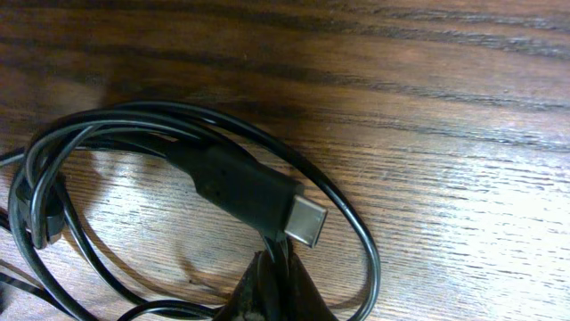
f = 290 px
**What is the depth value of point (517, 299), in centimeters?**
8.6 centimeters.

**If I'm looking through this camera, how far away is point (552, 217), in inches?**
2.9 inches.

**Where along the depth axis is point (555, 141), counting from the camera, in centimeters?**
6.5 centimeters.

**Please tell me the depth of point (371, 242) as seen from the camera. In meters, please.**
0.085 meters.

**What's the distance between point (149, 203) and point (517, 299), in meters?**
0.120 meters.

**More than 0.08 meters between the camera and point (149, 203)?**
Yes.

